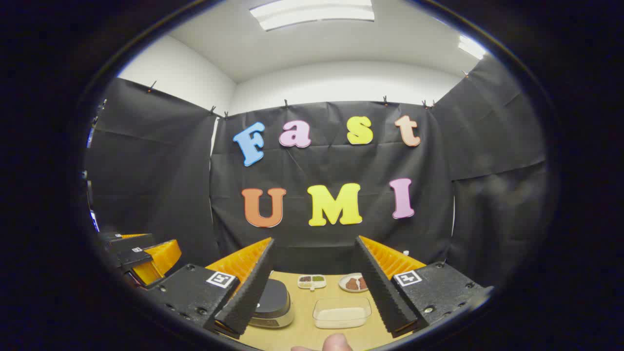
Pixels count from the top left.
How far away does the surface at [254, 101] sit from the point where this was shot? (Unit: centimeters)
about 170.1cm
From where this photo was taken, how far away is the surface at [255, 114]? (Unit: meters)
about 1.121m
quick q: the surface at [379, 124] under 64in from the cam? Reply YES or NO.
YES
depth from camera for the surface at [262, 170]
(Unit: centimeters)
about 108.3cm
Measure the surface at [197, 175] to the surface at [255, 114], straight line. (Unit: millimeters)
about 702mm
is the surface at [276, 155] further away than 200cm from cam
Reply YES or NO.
NO
